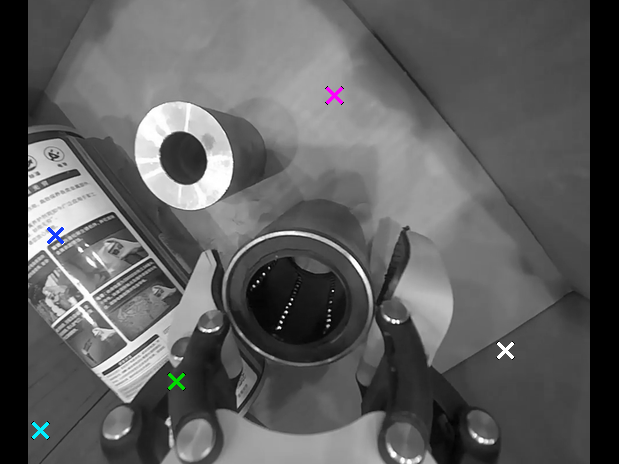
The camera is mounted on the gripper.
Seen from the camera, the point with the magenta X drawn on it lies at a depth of 5.3 inches.
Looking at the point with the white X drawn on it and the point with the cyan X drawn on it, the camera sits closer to the point with the cyan X drawn on it.
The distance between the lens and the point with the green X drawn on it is 2.7 inches.
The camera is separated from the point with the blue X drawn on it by 4.1 inches.
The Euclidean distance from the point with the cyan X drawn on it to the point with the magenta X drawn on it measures 8.0 inches.
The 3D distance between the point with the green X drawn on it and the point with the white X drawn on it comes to 6.8 inches.
